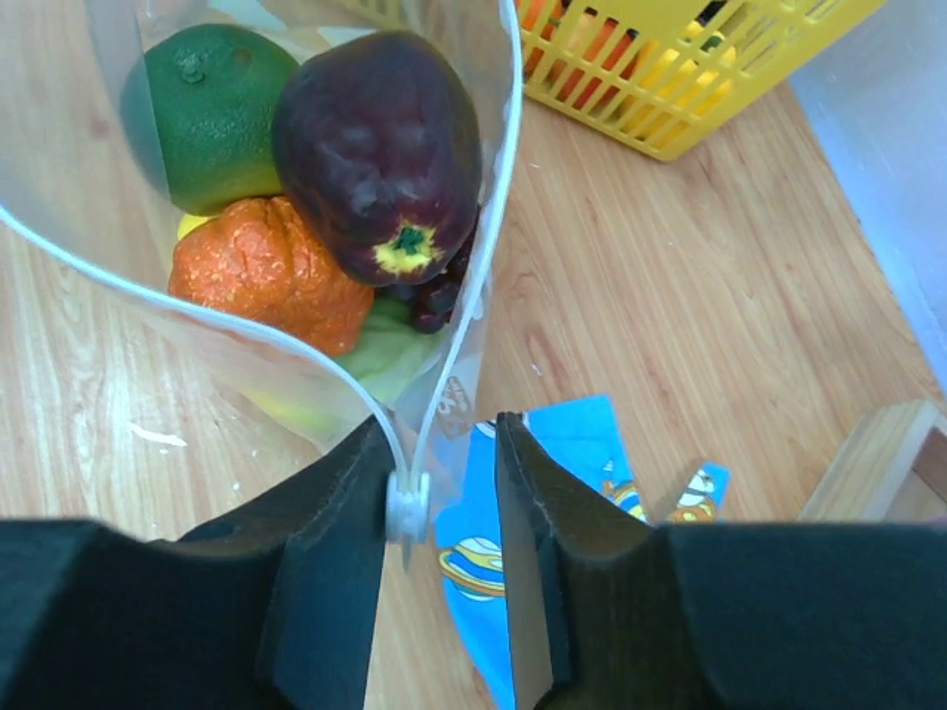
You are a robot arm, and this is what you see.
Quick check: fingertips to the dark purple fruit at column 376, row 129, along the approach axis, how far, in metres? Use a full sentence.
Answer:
The remaining forward travel before the fingers are even with the dark purple fruit at column 376, row 129 is 0.077 m.
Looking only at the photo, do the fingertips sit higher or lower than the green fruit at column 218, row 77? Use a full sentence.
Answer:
The fingertips are lower in the photo.
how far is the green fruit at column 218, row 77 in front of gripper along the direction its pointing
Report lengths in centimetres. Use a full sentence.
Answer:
The green fruit at column 218, row 77 lies ahead of the gripper tips, along the gripper axis, by 12.5 cm.
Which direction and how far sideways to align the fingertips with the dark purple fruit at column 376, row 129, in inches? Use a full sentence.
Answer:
I need to move sideways to line up with the dark purple fruit at column 376, row 129, and the move is 0.8 in to the left.
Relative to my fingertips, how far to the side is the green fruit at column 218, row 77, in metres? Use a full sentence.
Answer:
The TCP must translate sideways to align with the green fruit at column 218, row 77, by 0.083 m to the left.
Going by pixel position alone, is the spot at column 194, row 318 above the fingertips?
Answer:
Yes.
